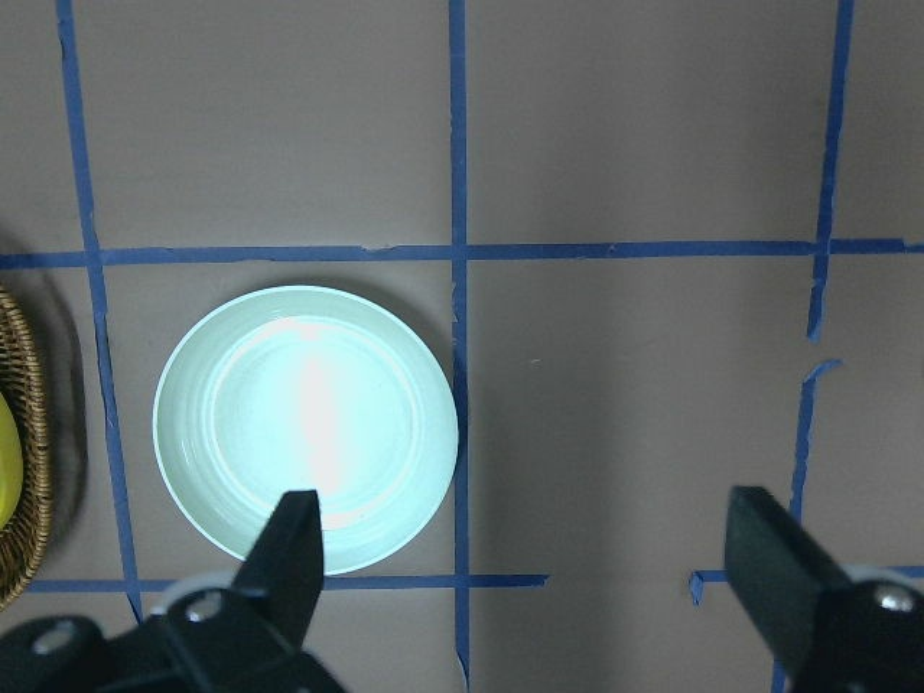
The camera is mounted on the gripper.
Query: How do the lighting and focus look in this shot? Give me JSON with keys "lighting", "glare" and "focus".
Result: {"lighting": "fairly even, with soft shadows", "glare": "a bright reflection on the shiny surface of the plate", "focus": "the tabletop is reasonably sharp while the gripper fingers up close are blurry"}
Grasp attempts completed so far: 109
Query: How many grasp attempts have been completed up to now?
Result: 109 attempts
Query: How far laterally do the gripper fingers have to travel to be aligned with the pale mint plate at (x=303, y=426)?
Result: Left: 5.2 inches
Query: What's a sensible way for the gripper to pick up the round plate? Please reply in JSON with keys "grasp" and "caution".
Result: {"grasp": "pinch the rim with one finger above and one below or outside the edge", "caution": "close gently and keep it level, since the plate may be slippery"}
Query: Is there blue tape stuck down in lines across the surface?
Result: Yes, there is.
